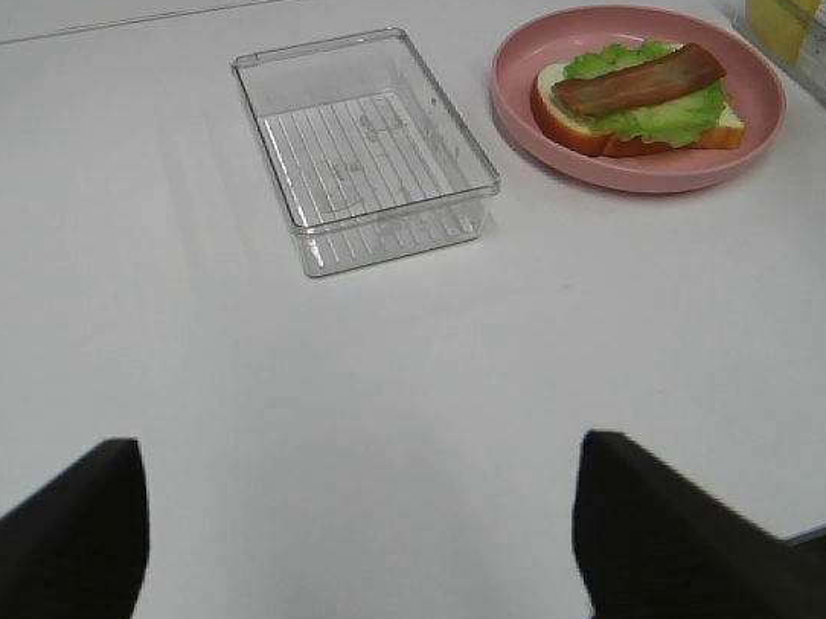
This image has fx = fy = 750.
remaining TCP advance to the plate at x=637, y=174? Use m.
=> approximately 0.391 m
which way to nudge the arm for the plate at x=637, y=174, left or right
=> right
